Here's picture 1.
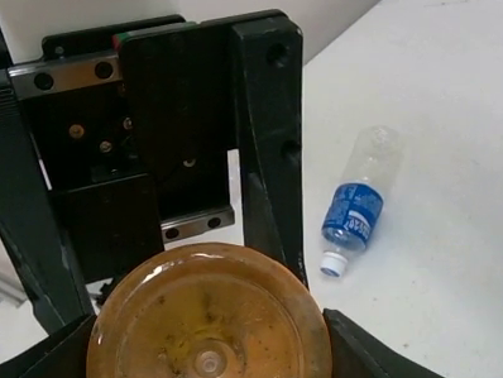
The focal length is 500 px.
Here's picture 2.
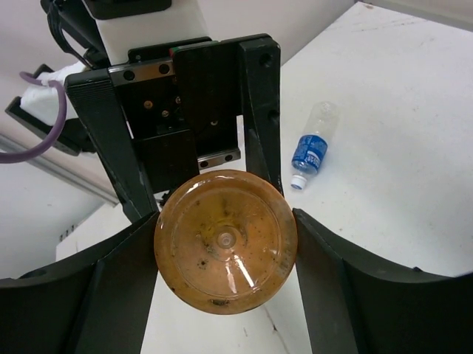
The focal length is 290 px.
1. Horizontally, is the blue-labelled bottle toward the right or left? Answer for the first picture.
right
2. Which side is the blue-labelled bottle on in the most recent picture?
right
